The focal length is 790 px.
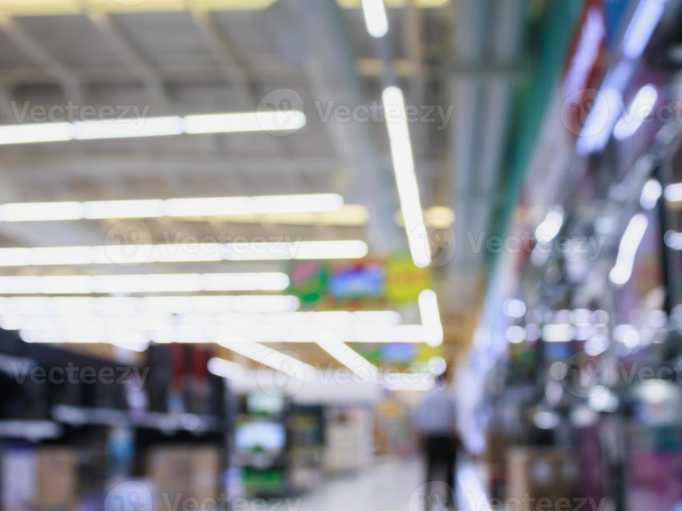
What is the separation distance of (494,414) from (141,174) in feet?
20.8

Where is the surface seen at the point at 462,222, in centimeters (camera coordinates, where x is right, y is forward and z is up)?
(178, 1167, 48)

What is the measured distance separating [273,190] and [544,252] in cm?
616

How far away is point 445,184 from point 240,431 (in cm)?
546

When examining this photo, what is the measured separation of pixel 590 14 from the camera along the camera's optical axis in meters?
4.12

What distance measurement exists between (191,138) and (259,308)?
8.19 meters

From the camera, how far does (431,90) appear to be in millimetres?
9178

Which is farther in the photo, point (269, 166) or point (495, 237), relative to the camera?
point (495, 237)

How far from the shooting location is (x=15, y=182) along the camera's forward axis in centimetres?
1071

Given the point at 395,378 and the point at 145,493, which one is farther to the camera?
the point at 395,378

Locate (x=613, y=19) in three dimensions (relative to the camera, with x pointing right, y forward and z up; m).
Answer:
(1.31, 3.85, 1.14)

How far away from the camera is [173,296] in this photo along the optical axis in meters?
17.9

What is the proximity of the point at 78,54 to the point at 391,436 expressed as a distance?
93.4 feet

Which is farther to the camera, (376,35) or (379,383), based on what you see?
(379,383)

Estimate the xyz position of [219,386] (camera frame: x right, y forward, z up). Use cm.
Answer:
(-152, 978, -164)

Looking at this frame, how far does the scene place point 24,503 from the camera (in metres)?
4.98

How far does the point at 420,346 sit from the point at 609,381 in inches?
477

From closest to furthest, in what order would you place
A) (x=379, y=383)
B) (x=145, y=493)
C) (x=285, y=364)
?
1. (x=145, y=493)
2. (x=379, y=383)
3. (x=285, y=364)

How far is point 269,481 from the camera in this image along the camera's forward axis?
12.9 m

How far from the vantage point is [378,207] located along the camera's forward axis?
10616 mm

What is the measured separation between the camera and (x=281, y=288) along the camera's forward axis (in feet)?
55.1

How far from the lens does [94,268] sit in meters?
15.7

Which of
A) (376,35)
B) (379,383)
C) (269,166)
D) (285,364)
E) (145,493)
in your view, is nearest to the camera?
(376,35)
